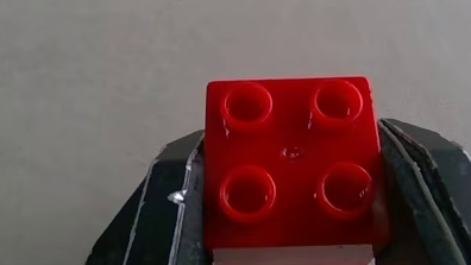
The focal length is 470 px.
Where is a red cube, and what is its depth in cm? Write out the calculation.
Pixel: (294, 155)
Opposite edges: (205, 179), (384, 174)
Size in the image = √((384 - 205)² + (179 - 174)²) = 179 px
True size ≈ 3.0 cm
Distance from the camera = focal length × true size / size in the image = 470 × 3.0 / 179 = 7.9 cm
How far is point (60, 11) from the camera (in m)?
0.168
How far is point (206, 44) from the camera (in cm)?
15.7
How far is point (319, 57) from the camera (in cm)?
15.2
